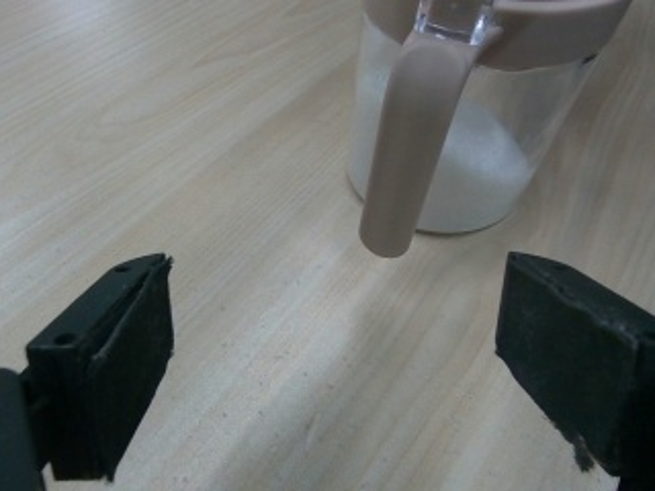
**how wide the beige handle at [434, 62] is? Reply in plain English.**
My estimate is 0.017 metres.

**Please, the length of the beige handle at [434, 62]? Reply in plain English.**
close to 0.066 metres

